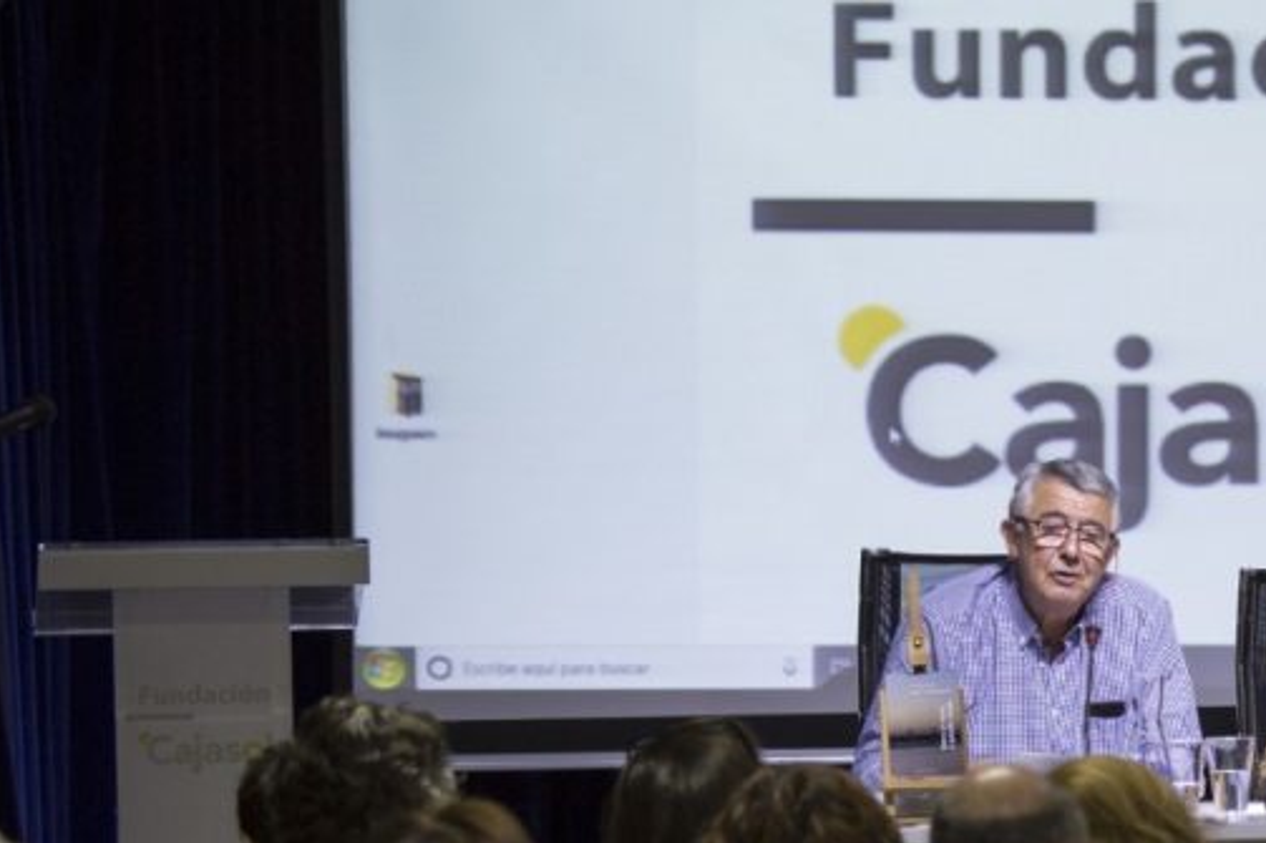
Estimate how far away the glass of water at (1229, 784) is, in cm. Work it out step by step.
Edge pixels: (1226, 738), (1226, 820)
Real size ≈ 14.8 cm
Size in pixels = 820 - 738 = 82 px
Focal length ≈ 6540 px
Depth = focal length × real size / size in pixels = 6540 × 14.8 / 82 = 1180.4 cm
